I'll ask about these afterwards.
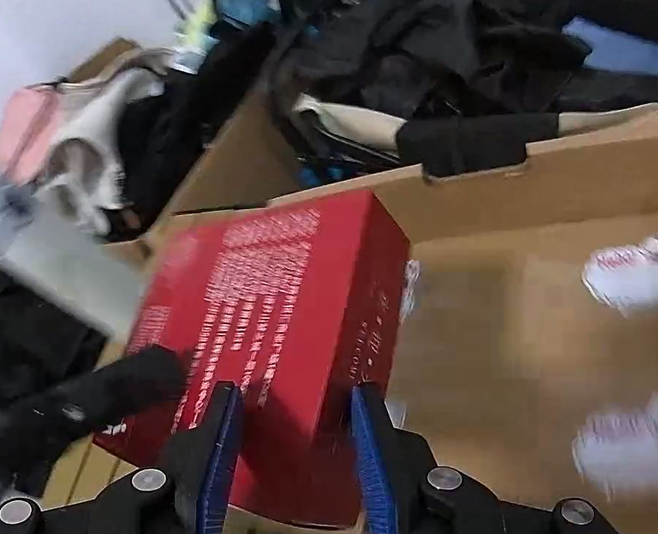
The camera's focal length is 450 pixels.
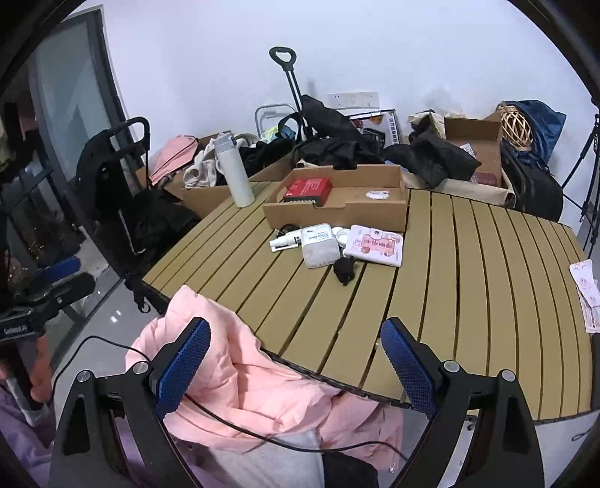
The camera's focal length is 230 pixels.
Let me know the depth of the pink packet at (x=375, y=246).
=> 40.0 centimetres.
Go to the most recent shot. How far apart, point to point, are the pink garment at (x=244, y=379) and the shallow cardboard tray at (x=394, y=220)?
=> 38.1 centimetres.
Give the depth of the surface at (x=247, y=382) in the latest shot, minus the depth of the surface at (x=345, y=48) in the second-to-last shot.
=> -16.8 centimetres.
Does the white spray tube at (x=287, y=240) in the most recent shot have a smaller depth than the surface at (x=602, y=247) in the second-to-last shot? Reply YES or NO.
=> NO.
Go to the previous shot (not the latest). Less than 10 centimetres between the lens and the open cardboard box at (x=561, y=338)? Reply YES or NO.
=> NO.
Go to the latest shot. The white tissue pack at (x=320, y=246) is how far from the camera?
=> 39.9 centimetres.
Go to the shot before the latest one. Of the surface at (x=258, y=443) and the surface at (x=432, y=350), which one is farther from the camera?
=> The surface at (x=432, y=350).
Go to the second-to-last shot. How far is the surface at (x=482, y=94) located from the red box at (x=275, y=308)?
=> 30.2 centimetres.
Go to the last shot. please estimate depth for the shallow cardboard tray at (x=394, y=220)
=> 42.1 centimetres.
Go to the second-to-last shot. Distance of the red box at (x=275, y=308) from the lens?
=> 13.6 centimetres.
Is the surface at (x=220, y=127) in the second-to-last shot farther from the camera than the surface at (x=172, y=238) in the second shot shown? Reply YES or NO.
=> NO.
